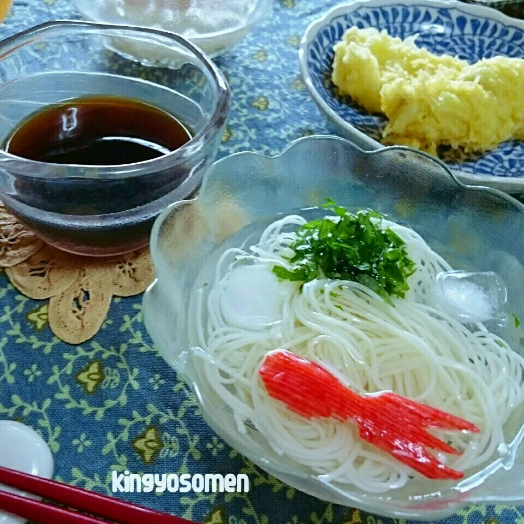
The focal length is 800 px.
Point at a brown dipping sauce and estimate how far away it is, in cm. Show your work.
Position in the image: (97, 132)
Endpoints: (4, 142), (187, 130)
Size in the image = sqrt((187 - 4)**2 + (142 - 130)**2) = 183 px
Real size ~ 7.4 cm
Depth = focal length * real size / size in the image = 800 * 7.4 / 183 = 32.3 cm
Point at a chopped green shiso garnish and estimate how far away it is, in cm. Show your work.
Position in the image: (350, 253)
Endpoints: (291, 244), (414, 263)
Size in the image = sqrt((414 - 291)**2 + (263 - 244)**2) = 124 px
Real size ~ 4.5 cm
Depth = focal length * real size / size in the image = 800 * 4.5 / 124 = 29.0 cm
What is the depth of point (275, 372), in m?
0.265
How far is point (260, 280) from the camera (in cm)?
29.7
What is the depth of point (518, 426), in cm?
26.7
